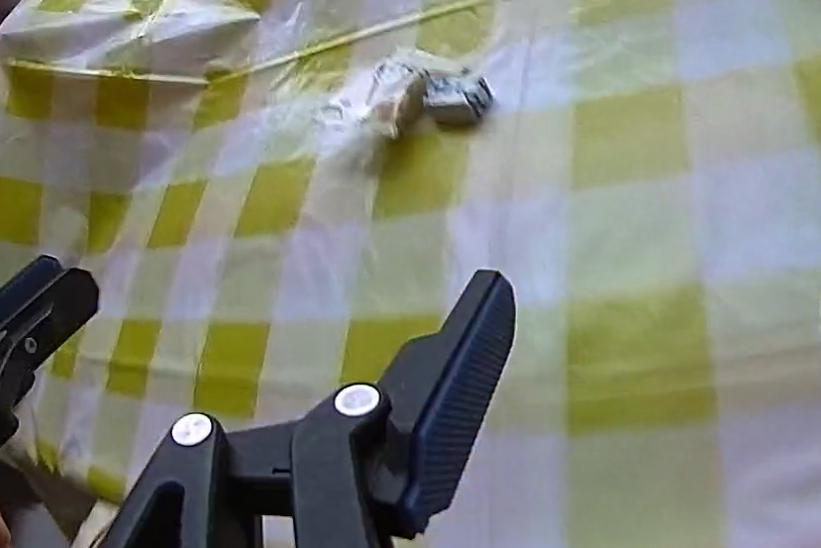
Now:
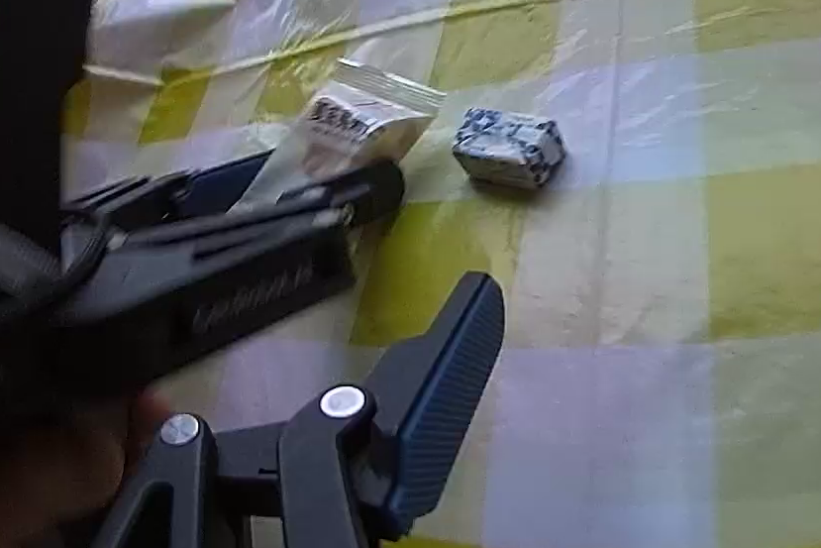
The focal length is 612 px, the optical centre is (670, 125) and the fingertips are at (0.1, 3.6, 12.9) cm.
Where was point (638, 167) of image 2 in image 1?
[538, 102]
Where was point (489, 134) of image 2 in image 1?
[445, 90]
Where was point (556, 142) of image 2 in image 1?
[487, 91]
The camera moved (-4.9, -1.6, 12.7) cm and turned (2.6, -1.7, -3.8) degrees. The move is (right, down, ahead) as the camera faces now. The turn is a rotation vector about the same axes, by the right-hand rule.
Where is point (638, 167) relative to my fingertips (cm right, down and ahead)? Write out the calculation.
Match in image 1: (538, 102)
Lens distortion: small
Without the rotation = (538, 102) rotated by (-2.6, 1.7, 3.8) degrees = (558, 122)
Disparity in x = 558 - 638 = -80 px
Pixels from centre = 558 - 670 = -112 px
Depth = (focal length × move right - pixels from centre × move ahead) / disparity = (612 × (-4.9) - (-112) × 12.7) / (-80) = (-2998.8 - (-1422.4)) / (-80) = -1576.4 / (-80) = 19.7 cm
Right of the camera = (x - centre x) × depth / focal length = (638 - 670) × 19.7 / 612 = -1.0 cm
Down from the camera = (y - centre y) × depth / focal length = (167 - 125) × 19.7 / 612 = 1.4 cm
From the fingertips = (right, down, depth) - fingertips = (-1.0, 1.4, 19.7) - (0.1, 3.6, 12.9) = (-1.1, -2.2, 6.8) cm
If I closed now, would that point be between the fingertips? no
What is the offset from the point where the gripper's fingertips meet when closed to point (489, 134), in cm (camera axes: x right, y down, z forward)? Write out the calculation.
Match in image 1: (445, 90)
Lens distortion: too large to triangulate
Depth ≈ 19.6 cm
Right of the camera ≈ -6.0 cm
Down from the camera ≈ 0.3 cm
From the fingertips = (right, down, depth) - fingertips = (-6.0, 0.3, 19.6) - (0.1, 3.6, 12.9) = (-6.1, -3.3, 6.7) cm
If I closed now, would that point be between the fingertips? no
